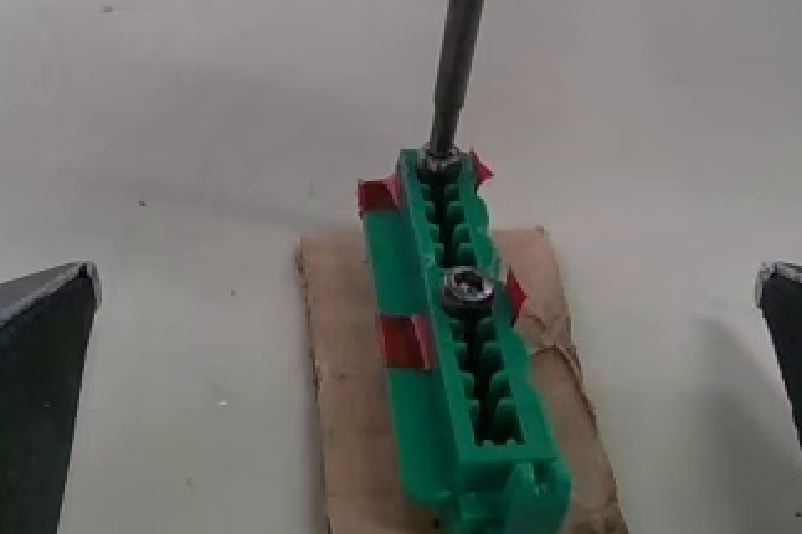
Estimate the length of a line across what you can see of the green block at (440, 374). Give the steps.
Actual size: about 1.4 cm
Edges: (388, 390), (526, 350)
Apparent size = sqrt((526 - 388)^2 + (390 - 350)^2) = 144 px
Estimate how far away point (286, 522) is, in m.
0.095
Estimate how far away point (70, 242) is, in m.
0.119
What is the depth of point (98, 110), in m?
0.136
